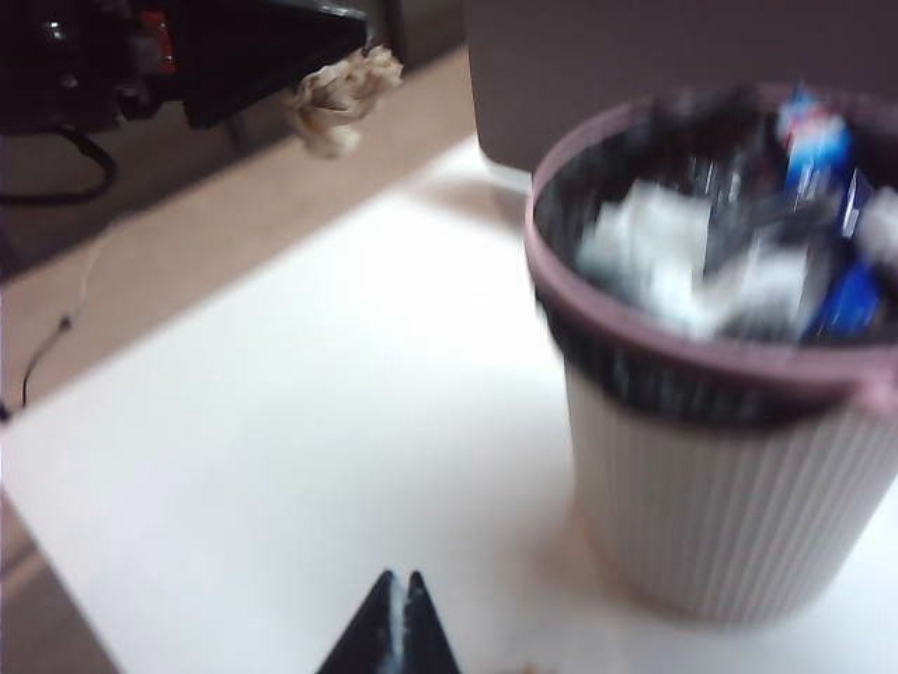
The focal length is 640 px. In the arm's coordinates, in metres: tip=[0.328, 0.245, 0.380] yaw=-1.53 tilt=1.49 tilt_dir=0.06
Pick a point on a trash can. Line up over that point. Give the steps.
Trash can: at (737, 462)
Going straight down, the gripper lands: below the image
Error right in the image ≈ 0.113 m
Error up in the image ≈ 0.156 m
Image right, in the arm's axes = (cos(yaw), sin(yaw)) = (cos(-1.53), sin(-1.53)) = (0.041, -0.999)
Image up, in the arm's axes = (-sin(yaw), cos(yaw)) = (0.999, 0.041)
Move = error right * image right + error up * image up = 0.113 * (0.041, -0.999) + 0.156 * (0.999, 0.041) = (0.160, -0.106) m
Target = tip + move = (0.328, 0.245) + (0.160, -0.106) = (0.488, 0.139) m
Distance to move = sqrt(0.160^2 + (-0.106)^2) = 0.192 m
Lined up before moving (within 0.02 m)? 0.192 >= 0.02, so no
